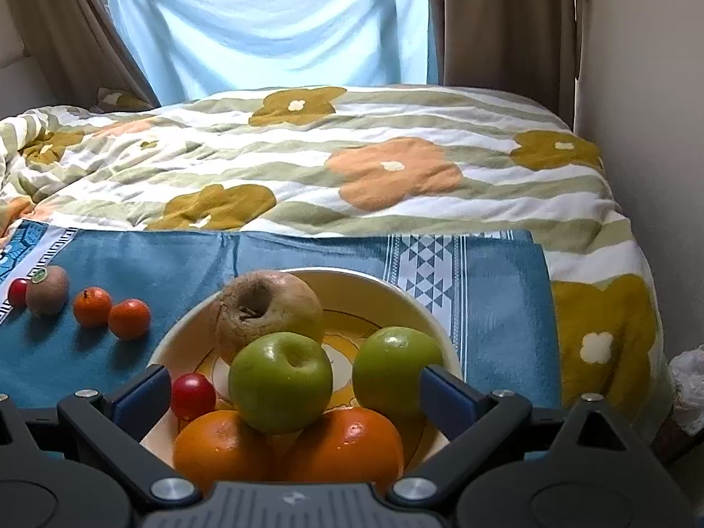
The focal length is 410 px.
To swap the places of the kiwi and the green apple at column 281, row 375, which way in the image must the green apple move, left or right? left
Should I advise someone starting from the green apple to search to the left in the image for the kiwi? yes
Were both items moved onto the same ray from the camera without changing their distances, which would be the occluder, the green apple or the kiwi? the green apple
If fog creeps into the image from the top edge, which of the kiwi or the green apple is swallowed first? the kiwi
